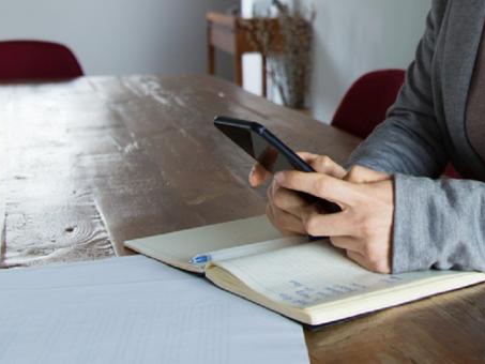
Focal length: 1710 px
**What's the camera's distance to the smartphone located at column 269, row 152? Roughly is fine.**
136 centimeters

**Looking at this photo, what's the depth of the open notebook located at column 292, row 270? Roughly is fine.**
129 centimeters

